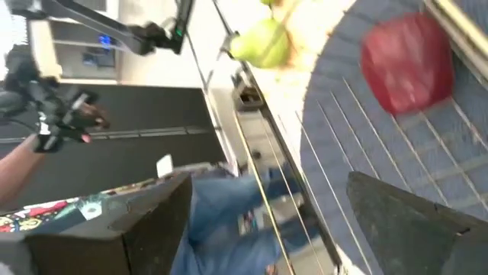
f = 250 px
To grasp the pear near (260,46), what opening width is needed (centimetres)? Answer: ~8.9 centimetres.
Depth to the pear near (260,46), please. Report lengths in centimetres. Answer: ~37.0 centimetres.
